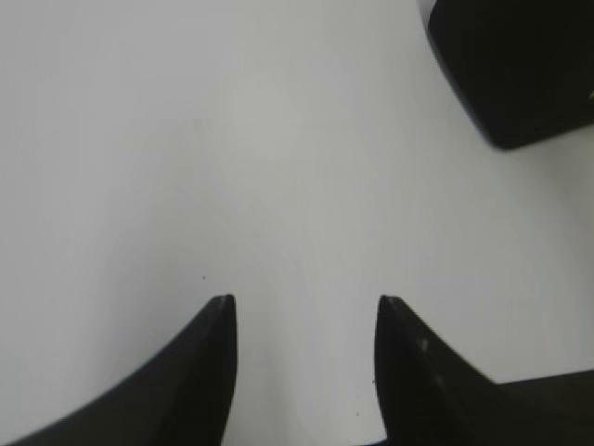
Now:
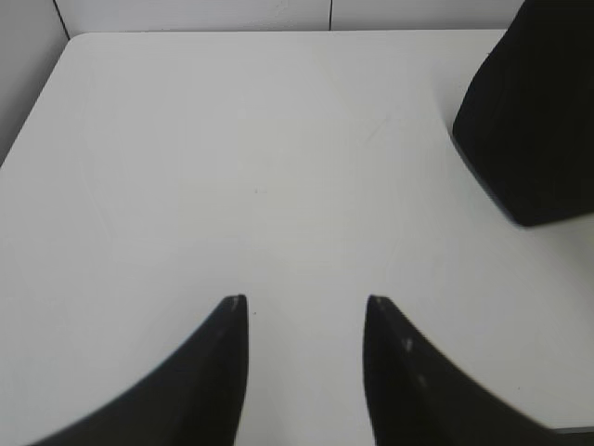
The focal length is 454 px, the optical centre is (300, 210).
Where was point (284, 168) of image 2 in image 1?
[219, 118]
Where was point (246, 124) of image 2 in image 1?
[169, 58]
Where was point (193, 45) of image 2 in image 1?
out of view
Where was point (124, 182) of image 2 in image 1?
[20, 151]
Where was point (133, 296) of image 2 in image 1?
[43, 306]
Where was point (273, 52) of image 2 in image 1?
out of view
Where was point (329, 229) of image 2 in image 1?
[275, 197]
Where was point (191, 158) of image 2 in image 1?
[102, 110]
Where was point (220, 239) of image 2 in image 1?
[145, 220]
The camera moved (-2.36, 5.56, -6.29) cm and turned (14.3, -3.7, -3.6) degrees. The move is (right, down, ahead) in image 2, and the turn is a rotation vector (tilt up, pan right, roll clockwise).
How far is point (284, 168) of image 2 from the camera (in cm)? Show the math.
Same point in image 1: (219, 118)
Lens distortion: small
Without the rotation = (219, 118) rotated by (-14.3, 3.7, 3.6) degrees = (253, 229)
Shift in y = 229 - 168 = 61 px
Pixels from centre = 229 - 210 = 19 px
Depth = (focal length * move down - pixels from centre * move ahead) / shift = (454 * 5.56 - 19 * (-6.29)) / 61 = (2524.24 - (-119.51)) / 61 = 2643.75 / 61 = 43.3 cm
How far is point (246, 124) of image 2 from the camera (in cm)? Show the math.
Same point in image 1: (169, 58)
Lens distortion: small
Without the rotation = (169, 58) rotated by (-14.3, 3.7, 3.6) degrees = (212, 171)
Shift in y = 171 - 124 = 47 px
Pixels from centre = 171 - 210 = -39 px
Depth = (focal length * move down - pixels from centre * move ahead) / shift = (454 * 5.56 - (-39) * (-6.29)) / 47 = (2524.24 - 245.31) / 47 = 2278.93 / 47 = 48.5 cm
